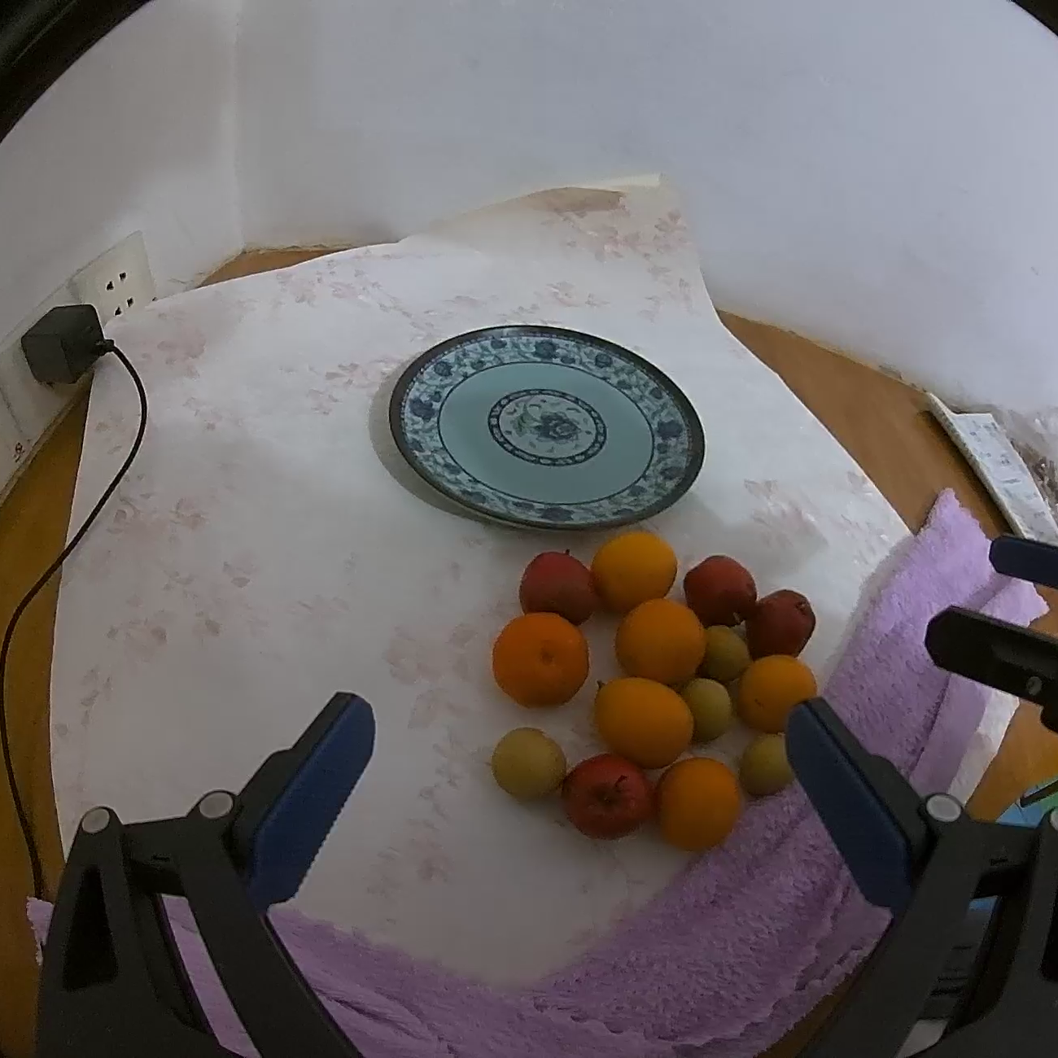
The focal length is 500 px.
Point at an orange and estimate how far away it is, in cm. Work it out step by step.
Pixel: (541, 652)
Edge pixels: (492, 660), (588, 660)
Size in the image = 588 - 492 = 96 px
Real size ≈ 3.5 cm
Depth = focal length * real size / size in the image = 500 * 3.5 / 96 = 18.2 cm
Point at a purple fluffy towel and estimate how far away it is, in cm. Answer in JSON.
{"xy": [762, 924], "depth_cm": 13.8}
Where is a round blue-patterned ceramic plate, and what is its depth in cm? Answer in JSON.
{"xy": [546, 427], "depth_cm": 28.3}
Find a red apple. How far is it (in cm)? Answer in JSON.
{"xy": [609, 798], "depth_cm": 15.2}
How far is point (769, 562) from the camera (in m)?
0.26
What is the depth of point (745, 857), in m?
0.16
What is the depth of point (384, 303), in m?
0.34
